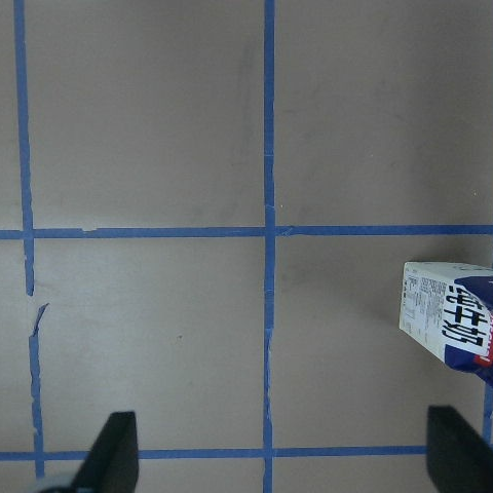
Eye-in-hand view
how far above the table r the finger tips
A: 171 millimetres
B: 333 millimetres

B

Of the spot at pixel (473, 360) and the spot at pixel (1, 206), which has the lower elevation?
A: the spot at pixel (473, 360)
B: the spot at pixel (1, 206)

B

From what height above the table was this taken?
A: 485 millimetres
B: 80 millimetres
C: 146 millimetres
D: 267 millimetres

A

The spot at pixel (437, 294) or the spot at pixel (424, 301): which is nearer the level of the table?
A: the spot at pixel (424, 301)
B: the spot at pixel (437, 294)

A

